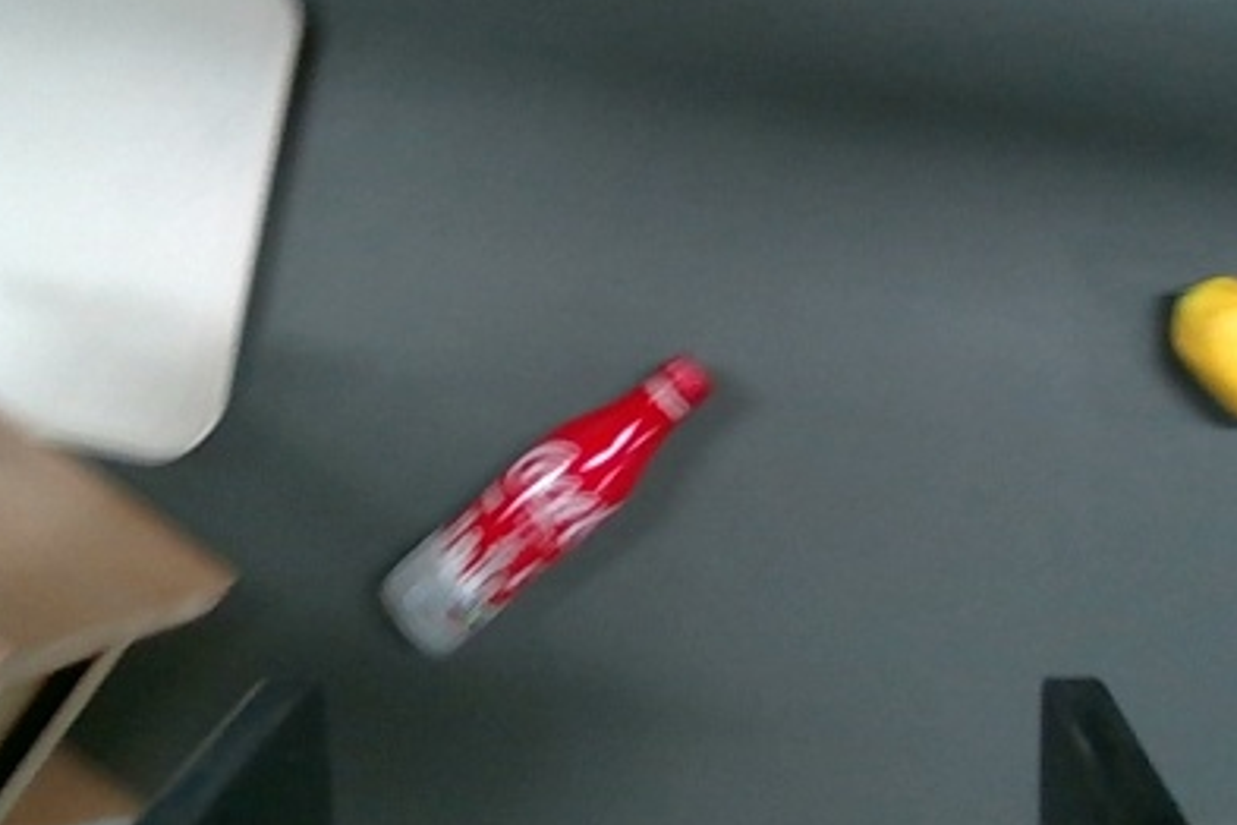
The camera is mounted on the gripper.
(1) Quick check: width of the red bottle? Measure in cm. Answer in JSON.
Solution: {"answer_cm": 5.1}
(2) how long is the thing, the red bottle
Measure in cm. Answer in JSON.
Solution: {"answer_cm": 20.4}
